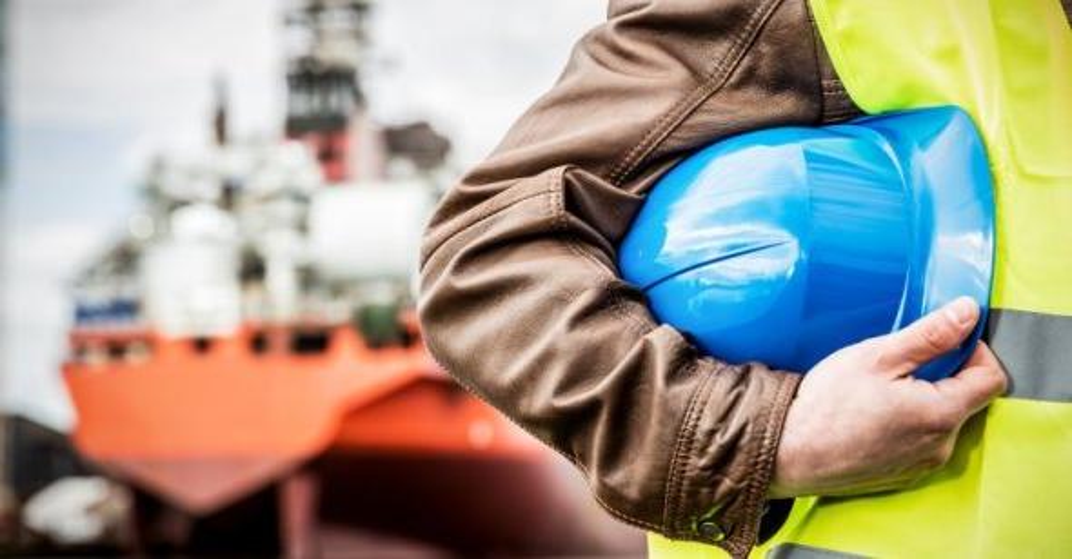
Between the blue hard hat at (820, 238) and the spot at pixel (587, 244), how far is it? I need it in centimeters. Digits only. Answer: 18.5
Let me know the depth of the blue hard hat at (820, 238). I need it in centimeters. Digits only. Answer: 147.4
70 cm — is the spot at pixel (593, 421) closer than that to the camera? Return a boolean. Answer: False
